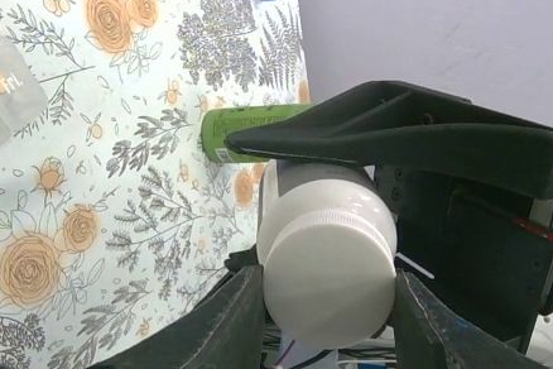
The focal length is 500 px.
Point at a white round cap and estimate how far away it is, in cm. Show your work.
Position in the image: (331, 274)
Opposite edges: (329, 210), (329, 348)
Apparent span = 348 - 210 = 138 px
Actual span: about 4.2 cm
Distance from the camera = focal length * actual span / apparent span = 500 * 4.2 / 138 = 15.2 cm
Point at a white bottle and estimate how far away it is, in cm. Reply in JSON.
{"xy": [327, 230], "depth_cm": 13.8}
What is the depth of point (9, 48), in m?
0.234
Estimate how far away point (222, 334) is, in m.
0.095
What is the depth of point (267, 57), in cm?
56.1
